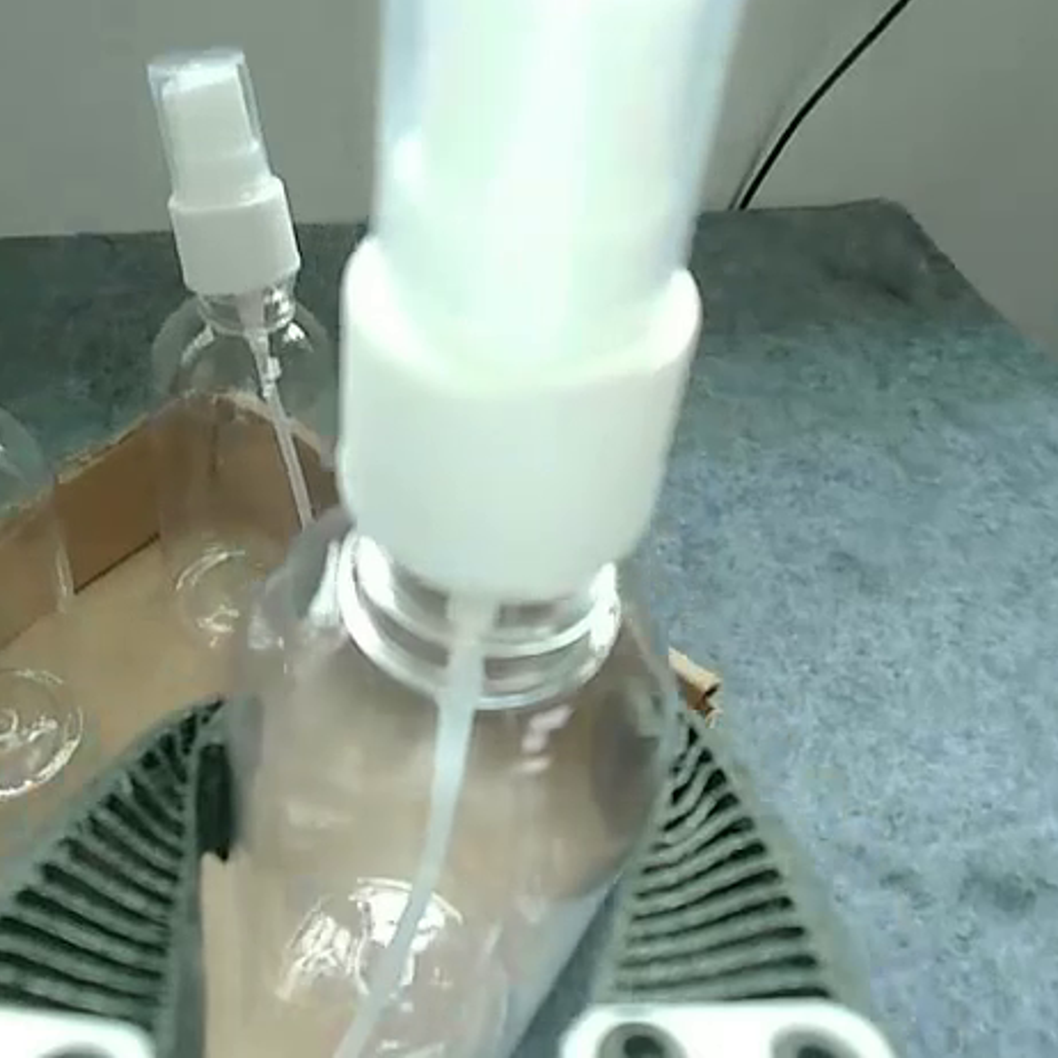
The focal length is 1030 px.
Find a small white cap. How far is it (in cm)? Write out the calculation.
Location: (227, 200)
Edge pixels: (172, 182), (266, 162)
Size in pixels = sqrt((266 - 172)**2 + (182 - 162)**2) = 96 px
Actual size ~ 1.8 cm
Depth = focal length * actual size / size in pixels = 1030 * 1.8 / 96 = 19.3 cm
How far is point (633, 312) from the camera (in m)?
0.070
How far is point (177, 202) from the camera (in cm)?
19.2
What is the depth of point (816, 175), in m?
0.494
